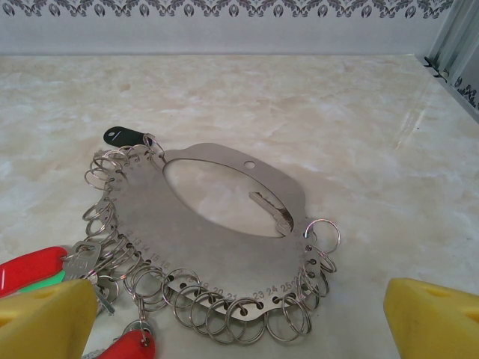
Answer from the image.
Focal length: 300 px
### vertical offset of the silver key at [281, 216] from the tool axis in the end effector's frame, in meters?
0.043 meters down

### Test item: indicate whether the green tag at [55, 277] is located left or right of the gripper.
left

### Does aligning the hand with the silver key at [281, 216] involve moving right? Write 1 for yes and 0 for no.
1

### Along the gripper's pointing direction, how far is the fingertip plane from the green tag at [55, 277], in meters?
0.066 meters

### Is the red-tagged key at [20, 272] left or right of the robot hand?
left

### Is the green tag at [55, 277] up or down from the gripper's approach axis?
down

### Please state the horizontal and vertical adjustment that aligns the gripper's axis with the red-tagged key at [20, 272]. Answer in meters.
0.131 meters to the left; 0.051 meters down

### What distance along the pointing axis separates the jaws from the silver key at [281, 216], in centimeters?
11.3 centimeters

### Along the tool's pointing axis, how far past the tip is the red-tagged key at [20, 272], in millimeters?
65 millimeters

